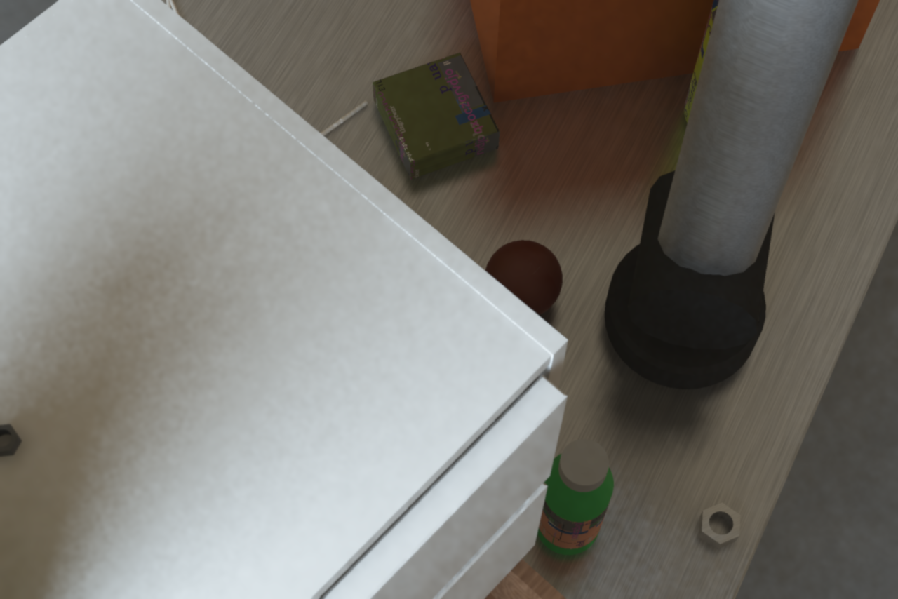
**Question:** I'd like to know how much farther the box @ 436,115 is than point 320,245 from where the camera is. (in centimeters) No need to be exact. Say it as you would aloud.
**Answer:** sixty centimetres

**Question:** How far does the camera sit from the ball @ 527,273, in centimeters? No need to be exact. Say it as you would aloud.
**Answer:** one hundred five centimetres

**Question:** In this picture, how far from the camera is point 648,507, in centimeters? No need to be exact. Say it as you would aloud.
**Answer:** one hundred three centimetres

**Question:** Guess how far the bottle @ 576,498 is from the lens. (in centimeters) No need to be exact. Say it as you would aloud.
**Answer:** ninety-three centimetres

